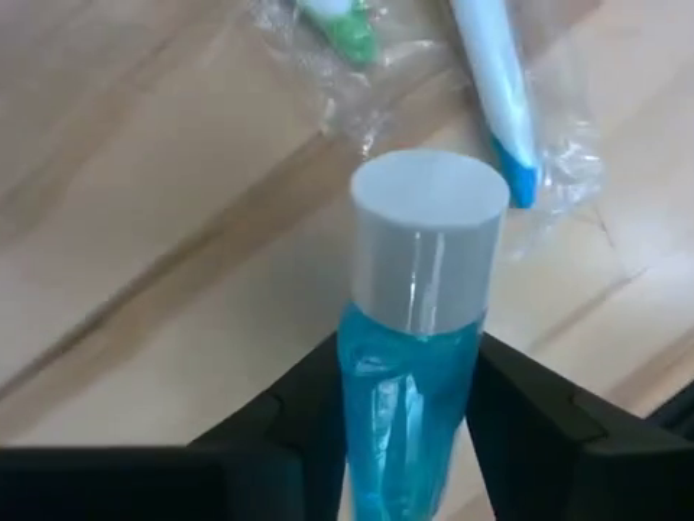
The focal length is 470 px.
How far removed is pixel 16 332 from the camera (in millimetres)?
100

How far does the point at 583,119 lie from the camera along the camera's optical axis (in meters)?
0.111

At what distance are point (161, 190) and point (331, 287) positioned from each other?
43 mm

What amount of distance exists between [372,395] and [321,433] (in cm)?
1.5

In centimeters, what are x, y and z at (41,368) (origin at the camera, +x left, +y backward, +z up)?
(6.6, -10.4, -2.3)

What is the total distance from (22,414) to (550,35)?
14.5 cm

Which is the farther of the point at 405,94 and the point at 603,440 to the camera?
the point at 405,94

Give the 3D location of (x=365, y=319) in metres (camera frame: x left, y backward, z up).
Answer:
(-0.003, -0.080, -0.010)

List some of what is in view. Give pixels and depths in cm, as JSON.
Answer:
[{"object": "pale cap", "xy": [415, 288], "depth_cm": 7.3}]

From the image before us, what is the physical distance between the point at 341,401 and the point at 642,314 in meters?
0.108

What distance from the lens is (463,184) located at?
2.93 inches

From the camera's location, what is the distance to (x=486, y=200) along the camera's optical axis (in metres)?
0.073

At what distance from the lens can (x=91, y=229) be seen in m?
0.096

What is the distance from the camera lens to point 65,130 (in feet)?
0.292

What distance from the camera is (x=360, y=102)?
0.324 ft

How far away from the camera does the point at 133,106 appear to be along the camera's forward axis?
9.0 cm

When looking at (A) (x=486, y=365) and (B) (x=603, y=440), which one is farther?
(A) (x=486, y=365)

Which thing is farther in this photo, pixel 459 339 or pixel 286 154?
pixel 286 154
